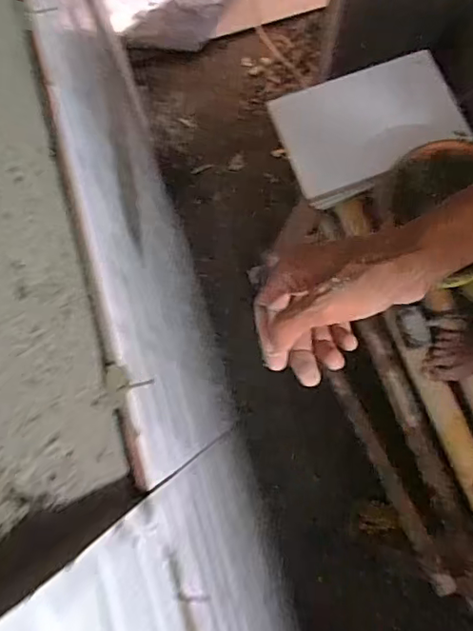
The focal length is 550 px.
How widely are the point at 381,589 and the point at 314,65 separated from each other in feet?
6.335

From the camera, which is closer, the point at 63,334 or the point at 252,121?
the point at 63,334

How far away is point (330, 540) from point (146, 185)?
1.395 m

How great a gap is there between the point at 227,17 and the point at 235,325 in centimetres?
131.3

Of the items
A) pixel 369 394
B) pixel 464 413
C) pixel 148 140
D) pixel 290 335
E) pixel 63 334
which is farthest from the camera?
pixel 148 140

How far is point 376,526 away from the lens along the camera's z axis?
133.6 centimetres

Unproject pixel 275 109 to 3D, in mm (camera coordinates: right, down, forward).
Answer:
(90, -469, 1202)

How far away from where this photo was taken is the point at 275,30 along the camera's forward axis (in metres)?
2.248

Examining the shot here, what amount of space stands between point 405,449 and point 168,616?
109.8 cm

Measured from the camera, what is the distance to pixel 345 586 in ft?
4.348

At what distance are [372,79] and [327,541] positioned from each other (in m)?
1.063

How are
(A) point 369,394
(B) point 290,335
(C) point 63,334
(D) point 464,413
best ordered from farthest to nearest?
(A) point 369,394
(D) point 464,413
(B) point 290,335
(C) point 63,334

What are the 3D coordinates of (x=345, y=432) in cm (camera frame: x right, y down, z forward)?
(27.6, 28.5, 143.0)

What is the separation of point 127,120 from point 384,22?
1075 mm

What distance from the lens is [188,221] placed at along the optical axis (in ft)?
6.880

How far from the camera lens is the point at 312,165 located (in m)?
1.209

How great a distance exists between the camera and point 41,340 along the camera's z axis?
270 mm

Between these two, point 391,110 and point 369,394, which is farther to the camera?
point 369,394

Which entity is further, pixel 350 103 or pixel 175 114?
pixel 175 114

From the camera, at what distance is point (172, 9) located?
210.6cm

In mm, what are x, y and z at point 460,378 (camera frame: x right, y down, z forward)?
(459, 123, 1152)

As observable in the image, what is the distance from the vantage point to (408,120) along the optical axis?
46.75 inches

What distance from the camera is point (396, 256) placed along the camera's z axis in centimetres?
36.2
